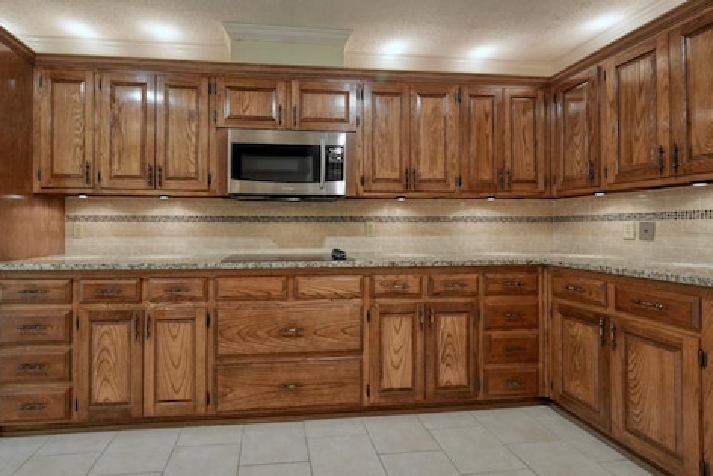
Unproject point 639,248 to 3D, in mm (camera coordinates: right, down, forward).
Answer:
(1817, 61, 2818)

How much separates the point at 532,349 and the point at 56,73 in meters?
3.61

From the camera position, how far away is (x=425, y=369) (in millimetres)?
2542

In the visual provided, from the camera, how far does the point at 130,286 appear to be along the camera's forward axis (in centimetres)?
210

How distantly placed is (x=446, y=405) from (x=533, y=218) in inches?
69.5

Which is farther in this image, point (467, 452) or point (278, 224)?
point (278, 224)

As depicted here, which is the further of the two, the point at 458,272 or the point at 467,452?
the point at 458,272

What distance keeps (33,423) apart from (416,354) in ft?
7.41

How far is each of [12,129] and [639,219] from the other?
4.02 metres

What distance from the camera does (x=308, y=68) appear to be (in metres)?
2.62

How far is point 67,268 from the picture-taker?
6.54ft

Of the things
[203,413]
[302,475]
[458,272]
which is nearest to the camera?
[302,475]

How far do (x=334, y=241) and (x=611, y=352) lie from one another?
1814 mm

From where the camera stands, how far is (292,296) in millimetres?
2335

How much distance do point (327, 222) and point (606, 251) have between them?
6.64ft

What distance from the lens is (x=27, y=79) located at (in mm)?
2197

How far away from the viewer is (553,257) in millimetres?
2822

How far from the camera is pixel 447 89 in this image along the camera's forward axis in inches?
114

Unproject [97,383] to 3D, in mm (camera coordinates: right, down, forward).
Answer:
(-1480, 825, 2055)

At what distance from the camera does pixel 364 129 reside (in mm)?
2773

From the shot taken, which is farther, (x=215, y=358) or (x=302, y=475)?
(x=215, y=358)

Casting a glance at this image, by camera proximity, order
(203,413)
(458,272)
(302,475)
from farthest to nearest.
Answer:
1. (458,272)
2. (203,413)
3. (302,475)

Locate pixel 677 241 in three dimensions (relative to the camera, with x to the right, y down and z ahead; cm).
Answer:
(187, 1, 259)
